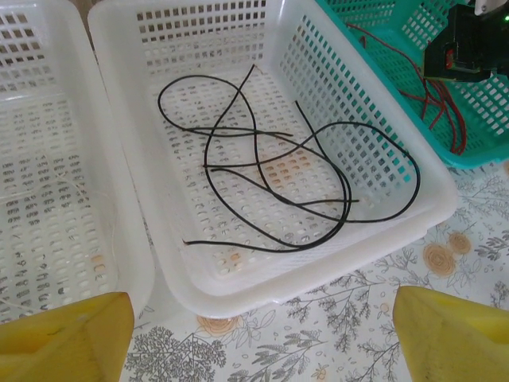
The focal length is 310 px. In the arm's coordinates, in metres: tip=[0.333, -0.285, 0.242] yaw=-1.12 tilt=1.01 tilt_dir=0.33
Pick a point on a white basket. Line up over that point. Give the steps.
White basket: at (151, 43)
Spot straight below the gripper: (220, 354)
Offset right in the image ≈ -0.105 m
Offset up in the image ≈ 0.331 m
Image right, in the arm's axes = (cos(yaw), sin(yaw)) = (cos(-1.12), sin(-1.12)) = (0.436, -0.900)
Image up, in the arm's axes = (-sin(yaw), cos(yaw)) = (0.900, 0.436)
Move = offset right × image right + offset up × image up = -0.105 × (0.436, -0.900) + 0.331 × (0.900, 0.436) = (0.252, 0.239) m
Goal = tip + move = (0.333, -0.285) + (0.252, 0.239) = (0.585, -0.046) m
Length of the move = √(0.252² + 0.239²) = 0.347 m
Lined up to begin with (within 0.02 m)? 0.347 ≥ 0.02, so no
